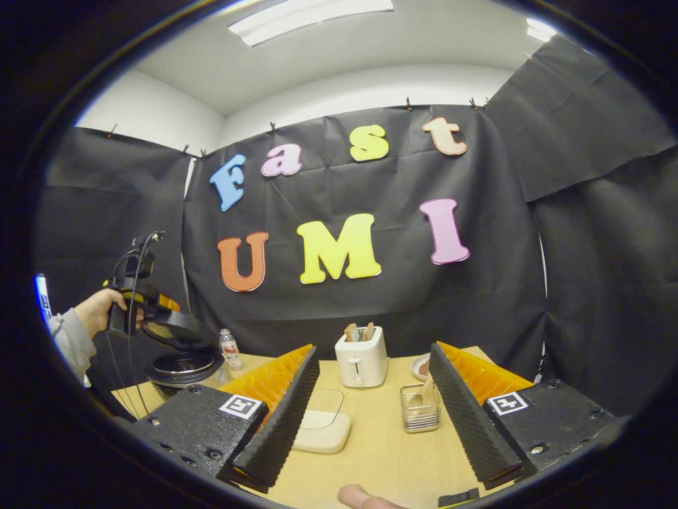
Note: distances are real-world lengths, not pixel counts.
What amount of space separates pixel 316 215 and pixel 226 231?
516mm

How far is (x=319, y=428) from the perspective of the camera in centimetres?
33.3

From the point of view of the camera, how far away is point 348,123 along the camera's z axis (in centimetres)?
105.7

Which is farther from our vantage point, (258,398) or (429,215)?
(429,215)

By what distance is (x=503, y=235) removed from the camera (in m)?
0.804

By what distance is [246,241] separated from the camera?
1087 mm

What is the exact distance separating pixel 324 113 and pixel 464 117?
0.811m

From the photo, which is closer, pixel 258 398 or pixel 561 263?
pixel 258 398

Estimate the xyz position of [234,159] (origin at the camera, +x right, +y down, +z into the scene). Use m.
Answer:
(-0.659, -0.652, 1.179)

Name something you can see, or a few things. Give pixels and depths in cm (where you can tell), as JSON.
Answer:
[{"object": "white toaster", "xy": [361, 357], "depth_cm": 56.4}, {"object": "cream lidded box", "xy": [323, 430], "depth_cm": 32.7}, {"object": "plate", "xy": [417, 364], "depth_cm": 64.2}, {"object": "wooden table", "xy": [373, 452]}, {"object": "rice cooker", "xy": [183, 367]}, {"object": "wire chopstick holder", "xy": [420, 413]}]

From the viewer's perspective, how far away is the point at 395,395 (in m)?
0.487

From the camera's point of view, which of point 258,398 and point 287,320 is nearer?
point 258,398

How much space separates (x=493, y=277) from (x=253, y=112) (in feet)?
8.345

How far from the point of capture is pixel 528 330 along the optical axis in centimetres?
71.1

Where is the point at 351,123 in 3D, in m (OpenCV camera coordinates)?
(0.043, -0.812, 1.054)

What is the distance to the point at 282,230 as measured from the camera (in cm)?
106.1

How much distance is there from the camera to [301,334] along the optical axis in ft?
3.168

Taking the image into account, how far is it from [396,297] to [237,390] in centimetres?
86.9
